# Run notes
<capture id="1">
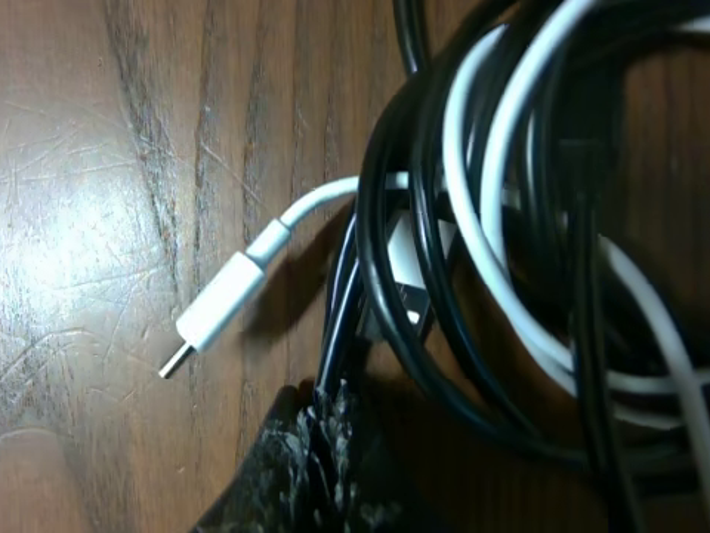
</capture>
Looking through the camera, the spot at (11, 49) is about 94 mm away.
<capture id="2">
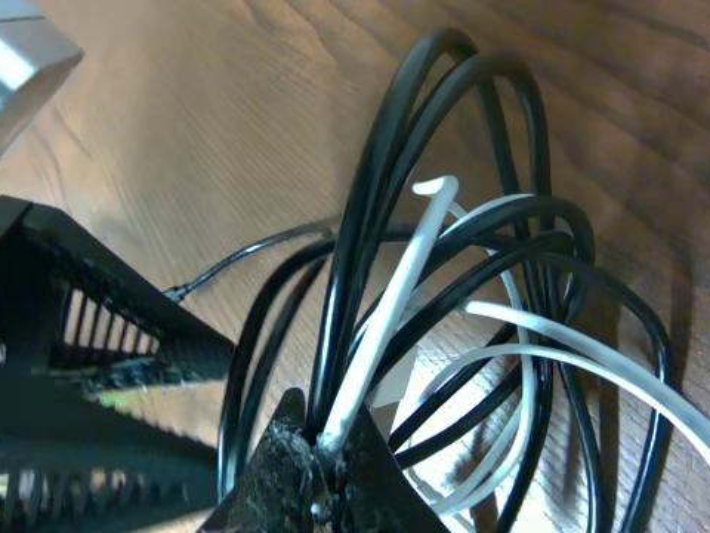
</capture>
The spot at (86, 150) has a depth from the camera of 445 mm.
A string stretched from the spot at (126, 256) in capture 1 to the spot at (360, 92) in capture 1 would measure 59 mm.
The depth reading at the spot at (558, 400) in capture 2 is 165 mm.
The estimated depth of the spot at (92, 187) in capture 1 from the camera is 96 mm.
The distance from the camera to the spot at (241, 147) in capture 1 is 95 mm.
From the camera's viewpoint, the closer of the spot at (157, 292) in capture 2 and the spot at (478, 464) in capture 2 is the spot at (157, 292) in capture 2.
